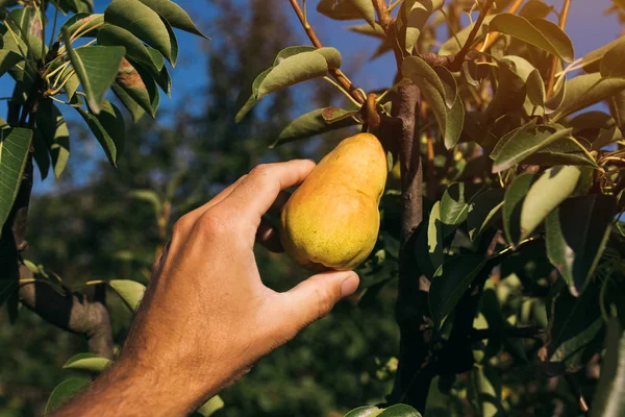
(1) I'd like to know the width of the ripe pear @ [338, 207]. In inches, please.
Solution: About 2.2in, judging by the image.
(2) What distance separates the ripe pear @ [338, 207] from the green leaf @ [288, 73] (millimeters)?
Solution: It comes to 88mm.
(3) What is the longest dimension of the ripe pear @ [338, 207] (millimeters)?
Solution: I'd put the ripe pear @ [338, 207] at 91mm.
